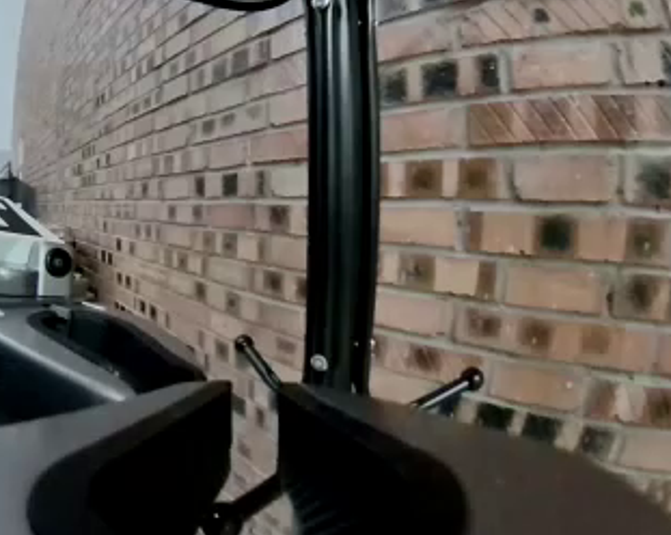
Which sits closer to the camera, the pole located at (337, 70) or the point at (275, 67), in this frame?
The pole located at (337, 70).

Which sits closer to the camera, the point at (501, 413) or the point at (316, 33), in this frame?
The point at (316, 33).

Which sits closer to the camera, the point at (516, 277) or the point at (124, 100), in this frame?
The point at (516, 277).

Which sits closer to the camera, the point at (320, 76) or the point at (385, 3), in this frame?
The point at (320, 76).

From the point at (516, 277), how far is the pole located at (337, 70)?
Approximately 319 millimeters.

